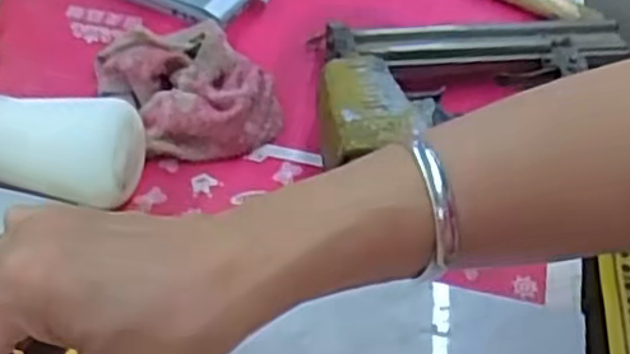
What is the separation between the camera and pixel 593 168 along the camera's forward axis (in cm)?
33.3

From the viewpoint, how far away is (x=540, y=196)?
334mm

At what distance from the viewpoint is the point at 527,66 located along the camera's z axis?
0.57 m

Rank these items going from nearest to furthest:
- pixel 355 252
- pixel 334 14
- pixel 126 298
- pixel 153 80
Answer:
1. pixel 126 298
2. pixel 355 252
3. pixel 153 80
4. pixel 334 14

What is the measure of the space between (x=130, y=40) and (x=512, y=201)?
33.8 centimetres

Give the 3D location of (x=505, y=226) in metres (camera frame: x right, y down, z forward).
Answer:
(0.076, 0.020, 0.335)

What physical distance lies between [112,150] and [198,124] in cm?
6.0

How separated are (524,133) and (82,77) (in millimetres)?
350

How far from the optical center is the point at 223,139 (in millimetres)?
523

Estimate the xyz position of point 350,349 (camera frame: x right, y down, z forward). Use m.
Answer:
(0.018, 0.091, 0.438)

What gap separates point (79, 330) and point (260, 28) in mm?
414

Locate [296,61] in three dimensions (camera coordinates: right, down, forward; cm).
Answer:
(-1.4, -8.5, 61.3)

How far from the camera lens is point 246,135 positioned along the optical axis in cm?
52.9

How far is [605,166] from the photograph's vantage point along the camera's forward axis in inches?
13.10

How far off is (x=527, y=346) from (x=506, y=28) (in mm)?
241

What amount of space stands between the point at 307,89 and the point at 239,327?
0.33m

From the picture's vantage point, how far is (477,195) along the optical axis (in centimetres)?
33.3

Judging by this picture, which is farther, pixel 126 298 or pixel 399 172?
pixel 399 172

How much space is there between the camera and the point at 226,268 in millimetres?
295

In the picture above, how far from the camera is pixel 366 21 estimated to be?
0.67m

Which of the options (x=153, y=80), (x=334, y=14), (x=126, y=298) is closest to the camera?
(x=126, y=298)

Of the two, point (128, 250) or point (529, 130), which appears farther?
point (529, 130)
